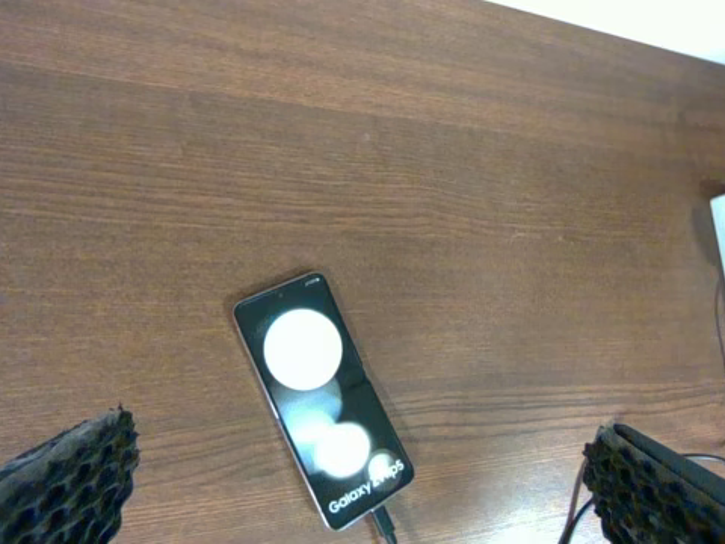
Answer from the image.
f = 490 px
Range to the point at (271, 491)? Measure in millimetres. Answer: 324
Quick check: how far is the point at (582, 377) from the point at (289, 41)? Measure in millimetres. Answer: 385
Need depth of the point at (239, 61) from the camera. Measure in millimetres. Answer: 380
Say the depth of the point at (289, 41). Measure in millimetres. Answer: 399
